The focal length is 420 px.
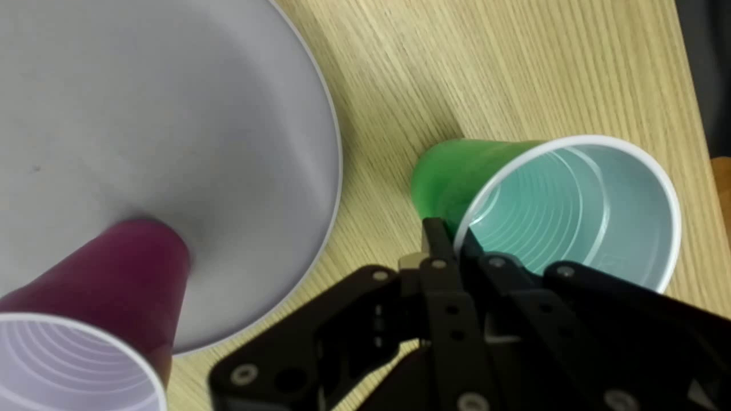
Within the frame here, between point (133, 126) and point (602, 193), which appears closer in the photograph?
point (602, 193)

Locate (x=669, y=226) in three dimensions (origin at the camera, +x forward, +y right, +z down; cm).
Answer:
(15.7, 11.3, 0.8)

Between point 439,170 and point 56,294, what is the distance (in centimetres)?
17.1

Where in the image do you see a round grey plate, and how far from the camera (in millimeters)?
[229, 142], 256 millimeters

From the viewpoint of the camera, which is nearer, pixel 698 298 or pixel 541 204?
pixel 541 204

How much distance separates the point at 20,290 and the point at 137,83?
0.125 meters

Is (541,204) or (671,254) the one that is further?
(541,204)

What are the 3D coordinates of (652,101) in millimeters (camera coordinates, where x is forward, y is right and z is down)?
(288, 195, -71)

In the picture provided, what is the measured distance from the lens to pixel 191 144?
0.253m

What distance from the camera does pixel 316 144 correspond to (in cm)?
26.3

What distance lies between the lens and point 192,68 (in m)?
0.239

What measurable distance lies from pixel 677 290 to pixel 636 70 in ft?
0.639

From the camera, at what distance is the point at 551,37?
0.263m

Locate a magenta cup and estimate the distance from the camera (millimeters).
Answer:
(125, 274), 193 millimeters

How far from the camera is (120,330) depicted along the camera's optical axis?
6.31 inches

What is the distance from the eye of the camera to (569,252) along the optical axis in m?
0.203

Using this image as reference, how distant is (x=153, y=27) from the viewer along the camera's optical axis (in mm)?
229

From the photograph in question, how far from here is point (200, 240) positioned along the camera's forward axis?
275mm
